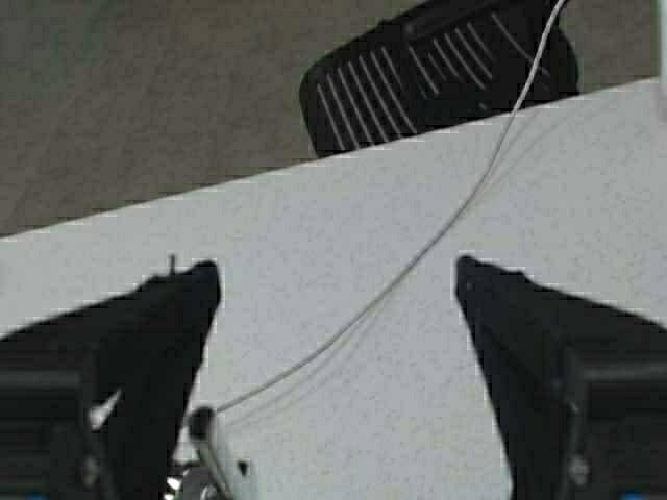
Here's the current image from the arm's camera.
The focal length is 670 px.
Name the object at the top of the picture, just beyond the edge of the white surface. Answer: A black slatted chair
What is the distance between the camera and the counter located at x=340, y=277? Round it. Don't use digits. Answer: fifty-six centimetres
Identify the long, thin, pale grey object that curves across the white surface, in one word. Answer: Cable
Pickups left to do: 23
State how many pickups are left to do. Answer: 23 pickups
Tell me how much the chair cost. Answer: I can't tell the chair's price from a photo.
